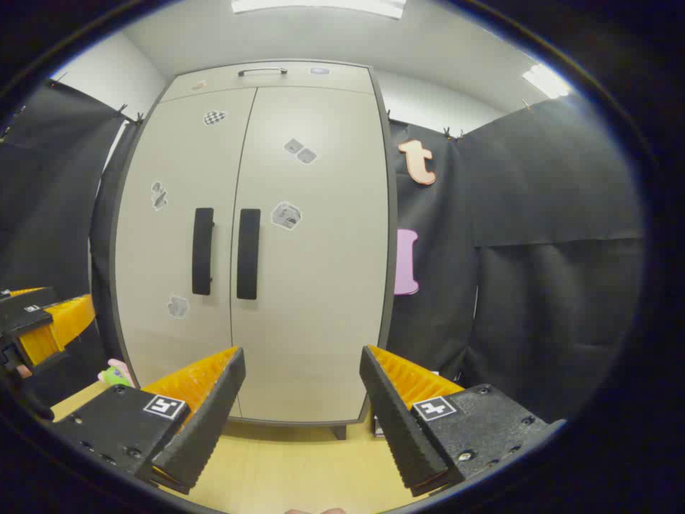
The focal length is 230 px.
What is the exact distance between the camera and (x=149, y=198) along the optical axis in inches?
11.53

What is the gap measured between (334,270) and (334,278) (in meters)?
0.013

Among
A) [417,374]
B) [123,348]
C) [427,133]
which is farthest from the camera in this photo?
[427,133]

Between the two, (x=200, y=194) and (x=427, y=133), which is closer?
(x=200, y=194)

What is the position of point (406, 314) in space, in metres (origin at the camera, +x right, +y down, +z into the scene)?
(0.296, 0.288, 0.978)

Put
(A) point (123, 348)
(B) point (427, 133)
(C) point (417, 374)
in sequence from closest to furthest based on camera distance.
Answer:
(C) point (417, 374), (A) point (123, 348), (B) point (427, 133)

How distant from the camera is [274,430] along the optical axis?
44.6 cm

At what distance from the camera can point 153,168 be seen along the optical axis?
0.292 meters

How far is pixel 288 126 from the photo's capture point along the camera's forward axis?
348 millimetres

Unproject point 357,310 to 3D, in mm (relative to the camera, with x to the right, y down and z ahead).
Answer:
(28, 101, 375)

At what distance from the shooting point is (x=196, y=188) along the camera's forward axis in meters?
0.316

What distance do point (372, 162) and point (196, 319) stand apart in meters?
0.442

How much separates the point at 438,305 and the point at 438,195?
1.937 ft

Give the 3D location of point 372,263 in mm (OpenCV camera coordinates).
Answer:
(51, 13, 377)

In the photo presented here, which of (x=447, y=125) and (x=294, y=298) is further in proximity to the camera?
(x=447, y=125)

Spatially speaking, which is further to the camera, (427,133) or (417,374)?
(427,133)

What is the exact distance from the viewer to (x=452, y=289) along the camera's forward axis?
3.339ft

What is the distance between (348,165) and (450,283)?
886mm

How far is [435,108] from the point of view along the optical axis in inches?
42.20

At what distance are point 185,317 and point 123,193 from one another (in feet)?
1.021

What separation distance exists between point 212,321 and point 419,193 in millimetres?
1012

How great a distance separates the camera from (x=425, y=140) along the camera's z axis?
103.1 cm

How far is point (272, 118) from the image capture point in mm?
342
